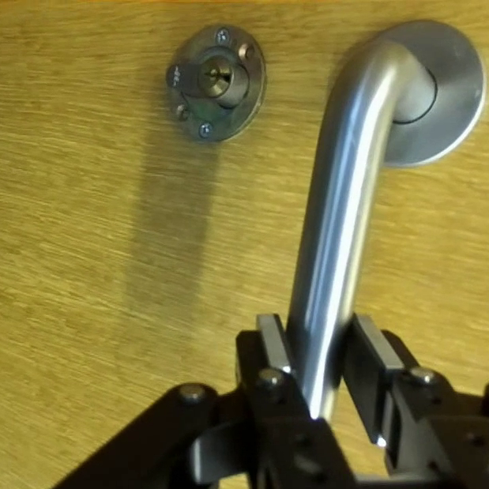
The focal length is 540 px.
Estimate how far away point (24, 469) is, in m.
0.32
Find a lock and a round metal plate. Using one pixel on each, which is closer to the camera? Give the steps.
Lock: at (218, 65), depth ≈ 21.4 cm
Round metal plate: at (425, 139), depth ≈ 18.9 cm
Comparison: 18.9 < 21.4
Answer: round metal plate
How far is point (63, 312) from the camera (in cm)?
29.7
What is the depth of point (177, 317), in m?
0.26
